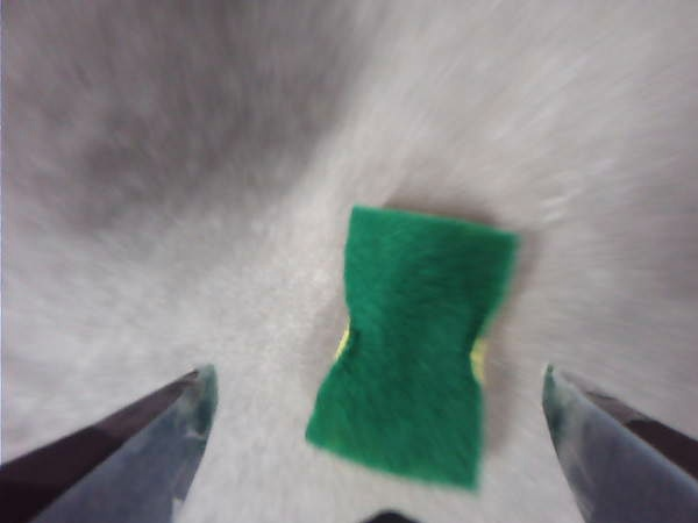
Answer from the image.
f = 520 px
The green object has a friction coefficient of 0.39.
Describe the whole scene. A green object with a narrowed middle and small yellow patches at its sides lies on a pale greyish surface. Two gripper fingers reach in from the lower left and lower right corners. The image is blurry, and a dark shadow covers the upper left.
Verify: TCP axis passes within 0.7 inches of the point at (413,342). no
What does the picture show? A blurry close view of a green object with hints of yellow on a light grey surface, with gripper fingers at the lower corners.
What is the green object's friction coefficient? It is 0.39.
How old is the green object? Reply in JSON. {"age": null, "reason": "cannot be told from the photo"}
